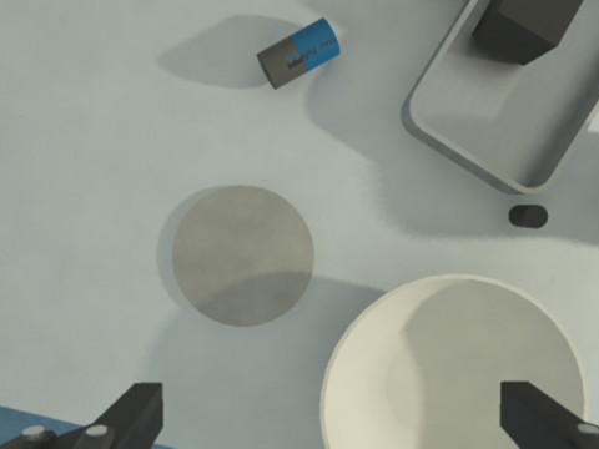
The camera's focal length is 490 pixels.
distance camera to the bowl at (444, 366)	34.5 centimetres
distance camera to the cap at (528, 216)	32.2 centimetres
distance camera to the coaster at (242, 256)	33.8 centimetres
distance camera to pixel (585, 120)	31.8 centimetres
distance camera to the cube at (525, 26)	29.5 centimetres
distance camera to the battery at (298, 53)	31.2 centimetres
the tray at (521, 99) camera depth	33.9 centimetres
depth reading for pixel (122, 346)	34.3 centimetres
